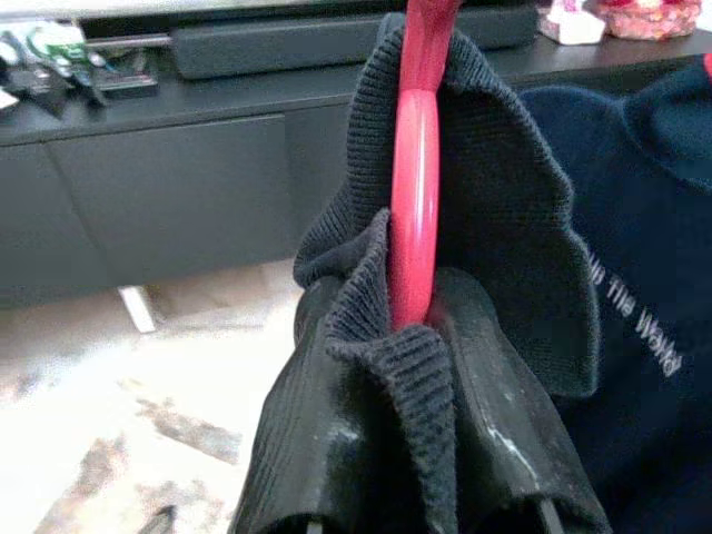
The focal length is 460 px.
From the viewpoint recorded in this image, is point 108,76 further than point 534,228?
Yes

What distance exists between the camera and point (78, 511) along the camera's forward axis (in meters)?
0.782

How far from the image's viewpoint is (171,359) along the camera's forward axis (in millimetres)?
1023

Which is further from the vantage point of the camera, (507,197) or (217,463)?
(217,463)

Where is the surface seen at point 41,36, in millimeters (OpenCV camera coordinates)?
(-625, -456, 877)

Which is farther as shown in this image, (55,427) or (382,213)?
(55,427)

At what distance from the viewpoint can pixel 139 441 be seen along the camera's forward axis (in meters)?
0.876

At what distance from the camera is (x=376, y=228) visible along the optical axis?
7.5cm

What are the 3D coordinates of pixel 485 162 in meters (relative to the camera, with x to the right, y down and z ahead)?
(0.023, -0.020, 0.084)

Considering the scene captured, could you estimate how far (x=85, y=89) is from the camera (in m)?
0.786

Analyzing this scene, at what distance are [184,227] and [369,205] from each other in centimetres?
82.9

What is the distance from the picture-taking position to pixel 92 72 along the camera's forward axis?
0.831 meters

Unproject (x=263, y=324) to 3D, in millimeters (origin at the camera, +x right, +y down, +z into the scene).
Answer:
(-238, 138, 1103)

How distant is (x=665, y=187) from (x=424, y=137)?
22.0 centimetres

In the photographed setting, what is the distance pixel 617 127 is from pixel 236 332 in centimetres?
96.9

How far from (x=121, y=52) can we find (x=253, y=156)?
36.8 cm

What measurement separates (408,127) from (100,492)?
3.179 ft

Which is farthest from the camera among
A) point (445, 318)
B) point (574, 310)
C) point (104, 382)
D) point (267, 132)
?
point (104, 382)

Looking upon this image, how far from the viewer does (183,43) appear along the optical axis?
2.641 ft

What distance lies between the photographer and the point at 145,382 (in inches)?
38.44

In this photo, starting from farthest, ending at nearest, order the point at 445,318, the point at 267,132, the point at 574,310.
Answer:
the point at 267,132 > the point at 574,310 > the point at 445,318

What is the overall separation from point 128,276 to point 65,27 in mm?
499

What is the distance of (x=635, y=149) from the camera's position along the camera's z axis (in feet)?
0.803
